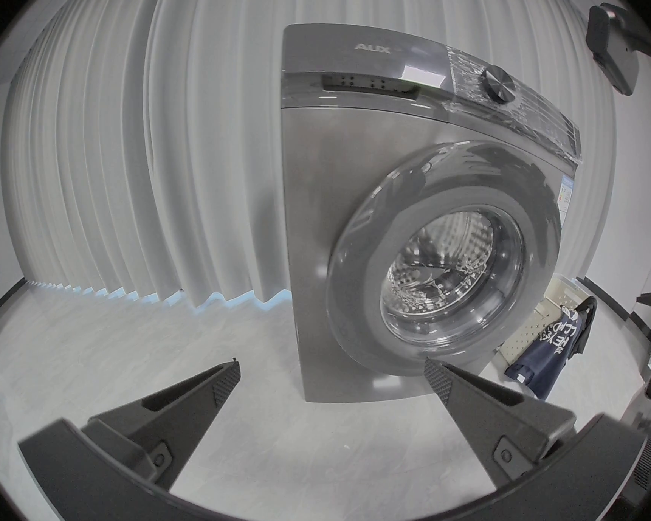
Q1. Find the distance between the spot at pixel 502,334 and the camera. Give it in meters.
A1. 0.340 meters

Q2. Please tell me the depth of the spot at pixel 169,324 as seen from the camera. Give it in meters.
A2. 0.790 meters

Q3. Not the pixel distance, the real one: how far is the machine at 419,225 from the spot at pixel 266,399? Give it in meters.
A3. 0.660 meters

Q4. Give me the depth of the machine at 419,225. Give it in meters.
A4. 0.264 meters

